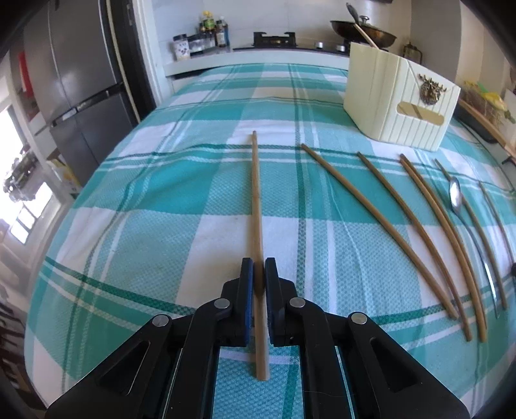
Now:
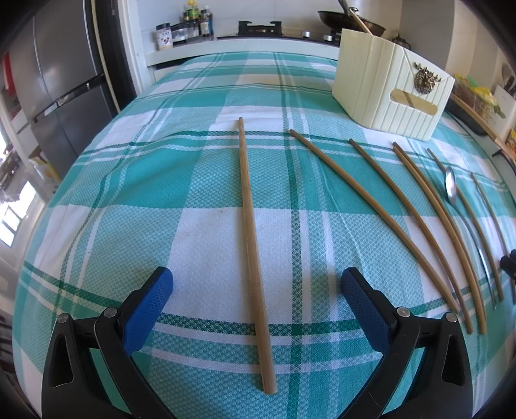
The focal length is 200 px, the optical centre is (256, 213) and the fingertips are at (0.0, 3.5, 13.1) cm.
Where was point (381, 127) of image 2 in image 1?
[389, 139]
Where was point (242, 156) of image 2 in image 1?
[254, 167]
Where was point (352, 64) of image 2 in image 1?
[361, 78]
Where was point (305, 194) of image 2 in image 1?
[312, 205]
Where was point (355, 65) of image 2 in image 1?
[363, 79]
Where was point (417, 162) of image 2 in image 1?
[423, 173]
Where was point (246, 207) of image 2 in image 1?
[255, 214]
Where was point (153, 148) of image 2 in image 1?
[174, 159]
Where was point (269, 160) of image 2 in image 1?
[281, 173]
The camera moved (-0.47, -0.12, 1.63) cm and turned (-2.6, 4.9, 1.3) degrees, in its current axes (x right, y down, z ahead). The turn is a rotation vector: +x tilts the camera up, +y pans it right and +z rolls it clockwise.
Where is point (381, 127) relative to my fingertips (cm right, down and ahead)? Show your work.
Same point in image 1: (389, 139)
Lens distortion: too large to triangulate
Depth ≈ 20.5 cm
Right of the camera ≈ 16.3 cm
Down from the camera ≈ -11.2 cm
Offset = (right, down, depth) - fingertips = (16.3, -11.2, 20.5) - (0.0, 3.5, 13.1) = (16.3, -14.7, 7.4) cm
If I closed now, would that point be between the fingertips? no
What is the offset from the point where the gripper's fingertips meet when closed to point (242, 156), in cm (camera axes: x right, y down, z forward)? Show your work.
Same point in image 1: (254, 167)
Lens distortion: small
With the camera's turn undone = (254, 167) rotated by (2.6, -4.9, -1.3) degrees = (236, 157)
Shift in x = 236 - 242 = -6 px, too small to triangulate
Depth ≈ 16.7 cm
Right of the camera ≈ -1.2 cm
Down from the camera ≈ -5.0 cm
Offset = (right, down, depth) - fingertips = (-1.2, -5.0, 16.7) - (0.0, 3.5, 13.1) = (-1.2, -8.5, 3.6) cm
If I closed now, would that point be between the fingertips? no
